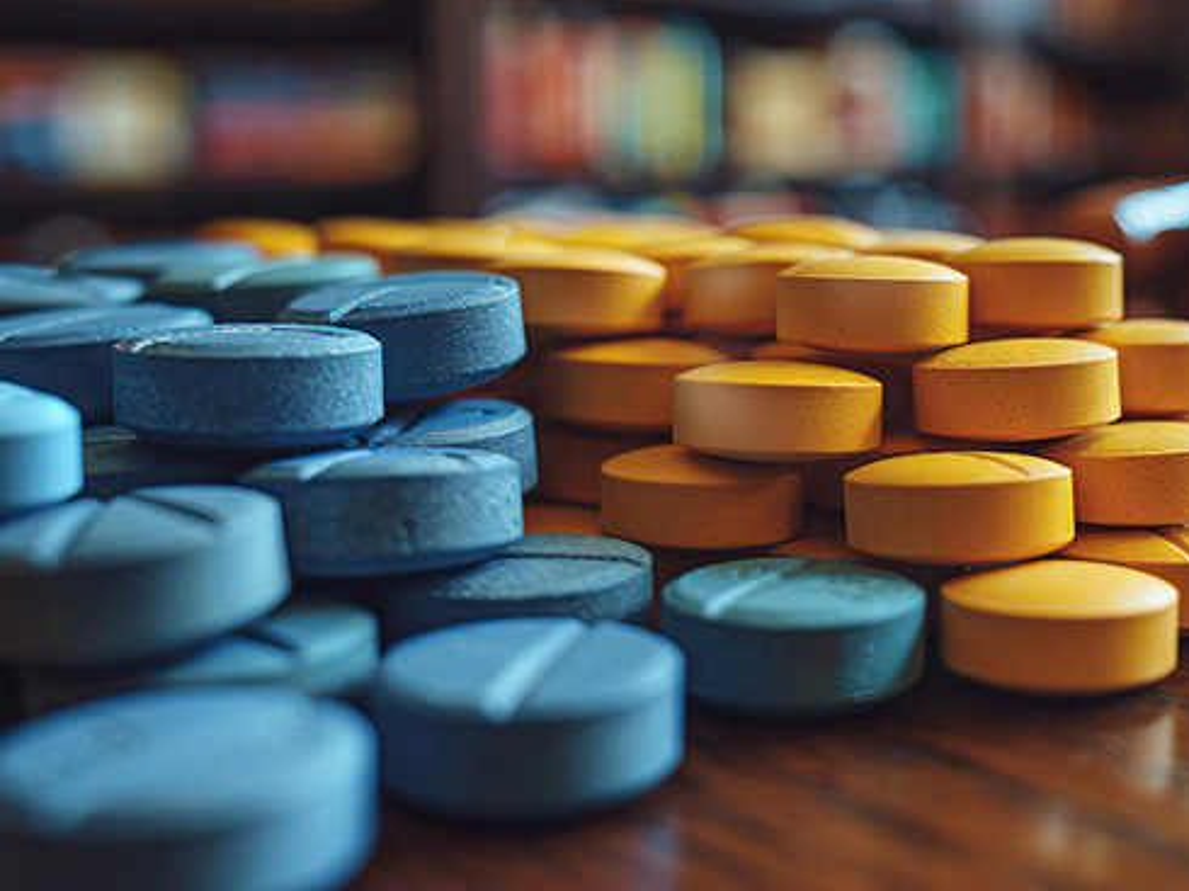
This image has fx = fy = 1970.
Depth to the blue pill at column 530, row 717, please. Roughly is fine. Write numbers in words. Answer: Six centimetres.
